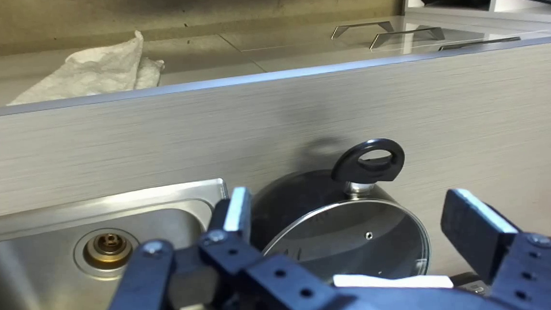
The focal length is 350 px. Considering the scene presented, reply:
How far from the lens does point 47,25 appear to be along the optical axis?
85.8 cm

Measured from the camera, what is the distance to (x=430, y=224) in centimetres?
61.8

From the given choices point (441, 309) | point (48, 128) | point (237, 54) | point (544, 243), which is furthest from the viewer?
point (237, 54)

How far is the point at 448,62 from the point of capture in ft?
1.617

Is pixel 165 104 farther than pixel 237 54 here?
No

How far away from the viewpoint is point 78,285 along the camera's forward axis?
0.692 metres

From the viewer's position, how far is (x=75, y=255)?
665 millimetres

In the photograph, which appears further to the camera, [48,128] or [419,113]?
[419,113]

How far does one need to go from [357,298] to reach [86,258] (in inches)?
28.57

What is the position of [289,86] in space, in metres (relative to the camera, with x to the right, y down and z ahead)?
(0.018, -0.087, 0.449)

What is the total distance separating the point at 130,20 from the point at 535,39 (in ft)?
2.802

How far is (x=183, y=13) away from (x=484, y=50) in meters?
0.711

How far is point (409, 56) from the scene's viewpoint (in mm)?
492

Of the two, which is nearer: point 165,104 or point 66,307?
point 165,104

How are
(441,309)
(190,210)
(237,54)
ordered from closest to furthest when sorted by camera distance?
(441,309) < (190,210) < (237,54)

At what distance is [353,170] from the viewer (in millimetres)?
396

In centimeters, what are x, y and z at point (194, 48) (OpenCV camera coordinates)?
(-17.5, -23.0, 77.2)

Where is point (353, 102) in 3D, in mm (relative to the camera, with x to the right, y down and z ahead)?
(107, -72, 481)

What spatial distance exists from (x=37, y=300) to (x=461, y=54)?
33.41 inches

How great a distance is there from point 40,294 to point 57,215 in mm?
348

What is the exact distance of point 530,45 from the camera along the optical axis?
20.33 inches

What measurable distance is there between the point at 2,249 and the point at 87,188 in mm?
317

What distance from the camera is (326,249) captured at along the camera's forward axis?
53.7cm
